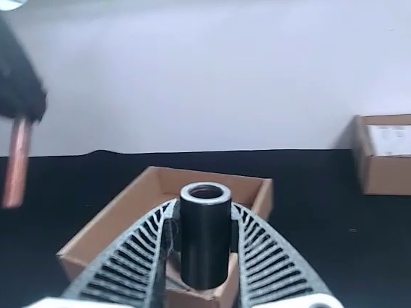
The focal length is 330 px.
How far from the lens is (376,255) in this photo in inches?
11.70

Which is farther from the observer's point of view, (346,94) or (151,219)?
(346,94)

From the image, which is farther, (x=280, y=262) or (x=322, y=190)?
(x=322, y=190)

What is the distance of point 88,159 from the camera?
0.545m

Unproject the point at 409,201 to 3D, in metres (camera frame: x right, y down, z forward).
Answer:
(0.221, 0.051, 0.352)

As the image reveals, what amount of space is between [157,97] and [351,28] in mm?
265

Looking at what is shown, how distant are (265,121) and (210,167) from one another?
10.1 centimetres

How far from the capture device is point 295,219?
355 mm

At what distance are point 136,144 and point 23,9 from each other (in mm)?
240

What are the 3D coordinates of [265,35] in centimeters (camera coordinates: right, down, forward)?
(7.4, -14.7, 40.8)

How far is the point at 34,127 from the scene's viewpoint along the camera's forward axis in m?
0.551

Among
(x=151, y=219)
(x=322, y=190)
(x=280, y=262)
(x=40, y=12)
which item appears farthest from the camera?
(x=40, y=12)

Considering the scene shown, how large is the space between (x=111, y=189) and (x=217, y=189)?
1.146 ft

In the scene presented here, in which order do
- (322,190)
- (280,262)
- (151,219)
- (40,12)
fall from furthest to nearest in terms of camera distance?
(40,12) > (322,190) > (151,219) > (280,262)

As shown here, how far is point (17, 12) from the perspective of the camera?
0.462m

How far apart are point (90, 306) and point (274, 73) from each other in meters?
0.395

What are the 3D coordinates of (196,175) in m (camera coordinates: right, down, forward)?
(-0.011, 0.025, 0.380)

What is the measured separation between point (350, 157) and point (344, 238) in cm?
15.2

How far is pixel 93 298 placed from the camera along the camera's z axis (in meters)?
0.083

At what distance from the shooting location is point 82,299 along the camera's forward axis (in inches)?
3.21

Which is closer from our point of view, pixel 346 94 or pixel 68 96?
pixel 346 94

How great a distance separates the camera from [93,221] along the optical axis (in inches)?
12.80

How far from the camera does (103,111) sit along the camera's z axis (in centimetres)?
50.8
